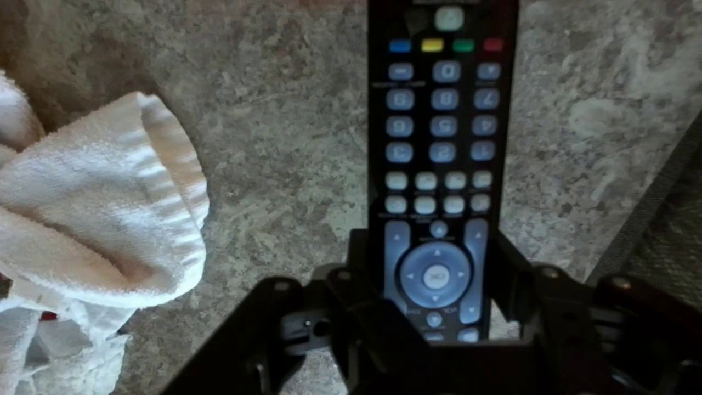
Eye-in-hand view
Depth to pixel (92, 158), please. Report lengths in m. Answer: Somewhere near 0.203 meters.
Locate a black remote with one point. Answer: (442, 142)
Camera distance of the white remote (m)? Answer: I can't find the white remote in this picture.
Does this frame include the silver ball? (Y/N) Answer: N
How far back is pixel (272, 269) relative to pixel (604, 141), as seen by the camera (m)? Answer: My estimate is 0.047 meters.
